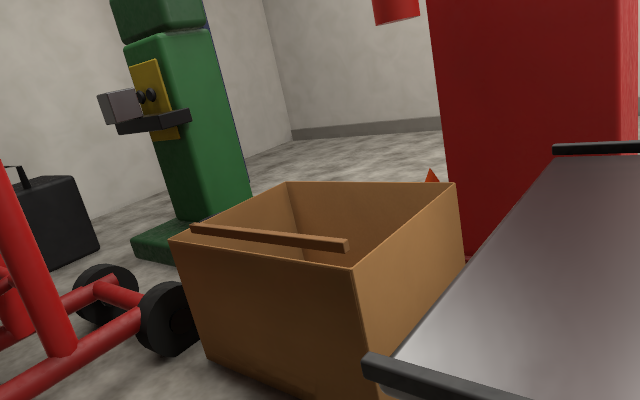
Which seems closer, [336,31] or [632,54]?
[632,54]

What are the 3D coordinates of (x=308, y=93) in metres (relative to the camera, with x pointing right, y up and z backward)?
(-0.181, 1.677, -7.065)

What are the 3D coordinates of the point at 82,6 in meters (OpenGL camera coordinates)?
(-2.624, 2.138, -4.958)

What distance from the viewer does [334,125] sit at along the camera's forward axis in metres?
6.90

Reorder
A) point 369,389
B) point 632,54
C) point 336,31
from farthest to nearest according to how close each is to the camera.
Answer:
1. point 336,31
2. point 632,54
3. point 369,389

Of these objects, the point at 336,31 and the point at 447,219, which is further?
the point at 336,31

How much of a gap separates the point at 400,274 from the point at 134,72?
2.59m

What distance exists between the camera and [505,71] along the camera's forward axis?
1.74 meters

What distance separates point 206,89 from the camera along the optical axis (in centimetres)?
321.3

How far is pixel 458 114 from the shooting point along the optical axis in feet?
6.30

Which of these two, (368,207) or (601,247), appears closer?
(601,247)

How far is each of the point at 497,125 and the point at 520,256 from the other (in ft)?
4.39

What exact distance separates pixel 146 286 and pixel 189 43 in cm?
167.5

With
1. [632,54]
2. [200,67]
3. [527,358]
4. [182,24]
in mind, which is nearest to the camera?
[527,358]

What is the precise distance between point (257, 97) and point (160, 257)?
4238 mm

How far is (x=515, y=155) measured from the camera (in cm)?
183.5

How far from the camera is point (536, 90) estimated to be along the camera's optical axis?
1700mm

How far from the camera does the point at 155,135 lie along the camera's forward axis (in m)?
3.30

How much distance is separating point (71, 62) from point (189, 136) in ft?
8.96

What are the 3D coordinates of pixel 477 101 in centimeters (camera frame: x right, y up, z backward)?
(65.0, 40.6, -185.1)

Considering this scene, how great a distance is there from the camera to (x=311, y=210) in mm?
2347

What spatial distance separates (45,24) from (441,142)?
14.562 ft

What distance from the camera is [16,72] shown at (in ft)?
14.76
